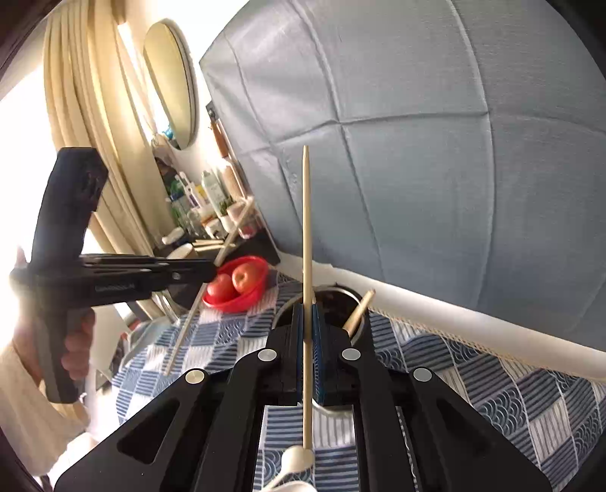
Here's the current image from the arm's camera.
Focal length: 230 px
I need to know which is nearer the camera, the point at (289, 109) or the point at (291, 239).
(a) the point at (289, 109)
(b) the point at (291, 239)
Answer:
(a)
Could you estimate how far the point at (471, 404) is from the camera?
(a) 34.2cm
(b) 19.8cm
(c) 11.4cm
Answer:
(b)
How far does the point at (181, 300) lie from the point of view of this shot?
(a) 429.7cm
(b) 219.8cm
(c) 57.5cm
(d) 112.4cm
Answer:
(c)
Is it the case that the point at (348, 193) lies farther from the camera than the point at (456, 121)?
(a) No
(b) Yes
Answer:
(b)
